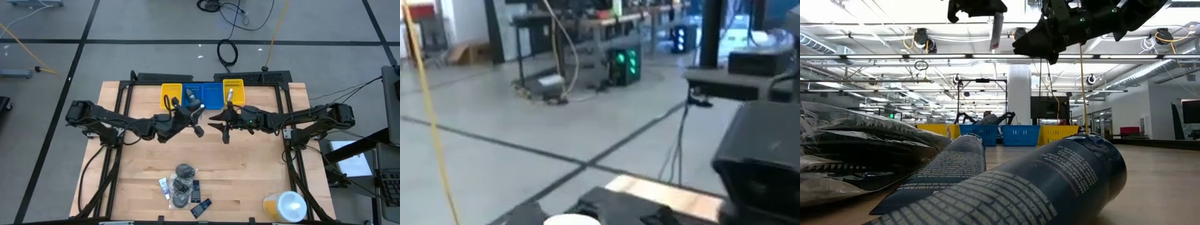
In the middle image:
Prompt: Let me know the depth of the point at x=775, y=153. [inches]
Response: ~6.3 inches

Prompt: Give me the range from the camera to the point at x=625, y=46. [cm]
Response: ~534.2 centimetres

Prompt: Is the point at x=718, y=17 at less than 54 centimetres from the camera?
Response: no

